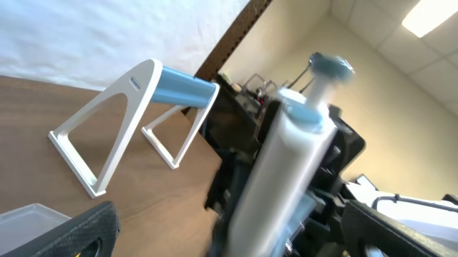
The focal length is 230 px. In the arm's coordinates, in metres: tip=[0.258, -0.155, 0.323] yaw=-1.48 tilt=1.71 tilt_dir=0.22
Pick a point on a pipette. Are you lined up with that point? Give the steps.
Pipette: at (287, 164)
Where the gripper would land if lowered straight down: below the picture
Gap right in the picture ≈ 0.011 m
Gap up in the picture ≈ 0.019 m
Picture right, in the arm's axes = (cos(yaw), sin(yaw)) = (cos(-1.48), sin(-1.48)) = (0.091, -0.996)
Picture up, in the arm's axes = (-sin(yaw), cos(yaw)) = (0.996, 0.091)
Move = gap right * picture right + gap up * picture up = 0.011 * (0.091, -0.996) + 0.019 * (0.996, 0.091) = (0.020, -0.009) m
New position = tip + move = (0.258, -0.155) + (0.020, -0.009) = (0.278, -0.164) m
Length of the move = sqrt(0.020^2 + (-0.009)^2) = 0.022 m
Lined up (within 0.02 m)? 0.022 >= 0.02, so no
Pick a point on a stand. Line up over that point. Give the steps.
Stand: at (143, 107)
Where the gripper would land if lowered straight down: below the picture
Gap right in the picture ≈ -0.110 m
Gap up in the picture ≈ 0.307 m
Picture right, in the arm's axes = (cos(yaw), sin(yaw)) = (cos(-1.48), sin(-1.48)) = (0.091, -0.996)
Picture up, in the arm's axes = (-sin(yaw), cos(yaw)) = (0.996, 0.091)
Move = gap right * picture right + gap up * picture up = -0.110 * (0.091, -0.996) + 0.307 * (0.996, 0.091) = (0.296, 0.137) m
New position = tip + move = (0.258, -0.155) + (0.296, 0.137) = (0.554, -0.018) m
Length of the move = sqrt(0.296^2 + 0.137^2) = 0.326 m
Lined up before the move (within 0.02 m)? 0.326 >= 0.02, so no
